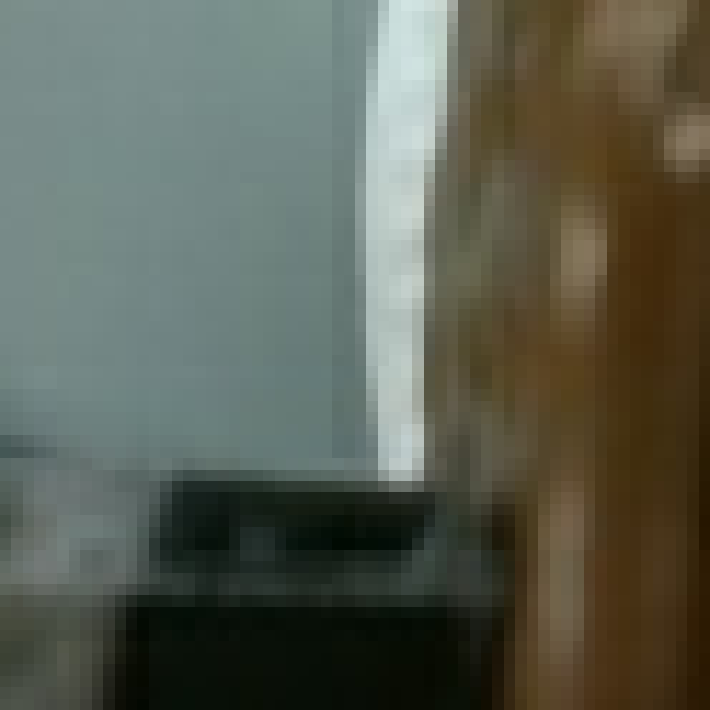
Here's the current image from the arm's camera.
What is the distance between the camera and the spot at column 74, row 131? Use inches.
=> Looks like 10.6 inches.
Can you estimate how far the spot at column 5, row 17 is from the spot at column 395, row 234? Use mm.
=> 93 millimeters
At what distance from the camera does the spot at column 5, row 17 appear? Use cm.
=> 27.3 centimeters or so.
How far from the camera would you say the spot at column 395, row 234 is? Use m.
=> It's 0.211 meters away.
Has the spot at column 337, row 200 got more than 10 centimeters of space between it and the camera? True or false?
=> True.
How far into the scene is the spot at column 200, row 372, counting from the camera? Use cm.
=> The camera is 26.3 centimeters from the spot at column 200, row 372.
